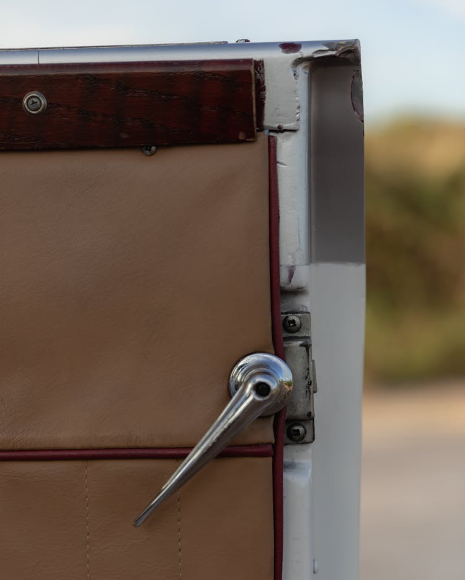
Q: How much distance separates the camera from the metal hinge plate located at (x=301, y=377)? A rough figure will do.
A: About 0.81 meters
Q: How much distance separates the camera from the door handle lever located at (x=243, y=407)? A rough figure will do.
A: About 0.77 meters
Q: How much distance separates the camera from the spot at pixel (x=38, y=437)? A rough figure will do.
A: About 0.79 meters
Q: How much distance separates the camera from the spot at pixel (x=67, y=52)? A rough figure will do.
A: About 0.81 meters
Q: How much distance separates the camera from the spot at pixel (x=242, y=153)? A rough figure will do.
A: About 0.79 meters
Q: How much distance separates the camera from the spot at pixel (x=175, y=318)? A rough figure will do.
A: About 0.78 meters
